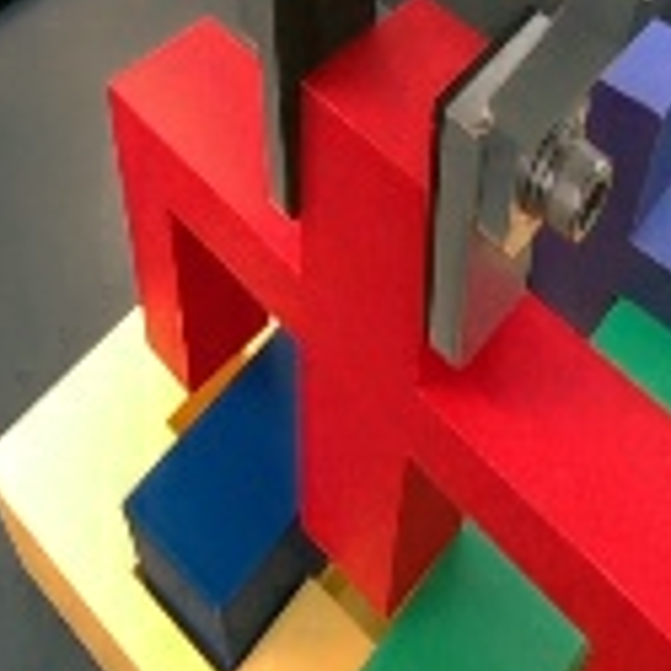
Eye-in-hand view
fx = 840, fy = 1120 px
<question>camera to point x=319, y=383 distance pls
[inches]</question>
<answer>6.8</answer>
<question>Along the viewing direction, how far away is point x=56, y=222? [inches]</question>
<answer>15.4</answer>
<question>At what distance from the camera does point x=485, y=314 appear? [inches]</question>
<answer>5.3</answer>
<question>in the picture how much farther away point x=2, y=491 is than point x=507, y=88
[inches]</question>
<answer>5.7</answer>
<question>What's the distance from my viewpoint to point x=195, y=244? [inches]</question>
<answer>8.2</answer>
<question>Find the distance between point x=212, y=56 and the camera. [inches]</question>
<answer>7.7</answer>
